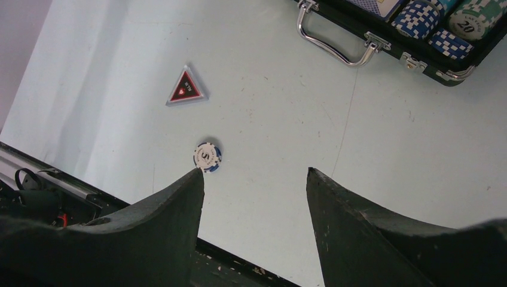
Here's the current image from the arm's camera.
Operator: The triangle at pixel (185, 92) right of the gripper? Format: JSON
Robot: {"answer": false}
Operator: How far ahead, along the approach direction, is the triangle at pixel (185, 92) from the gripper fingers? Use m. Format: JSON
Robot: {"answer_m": 0.231}
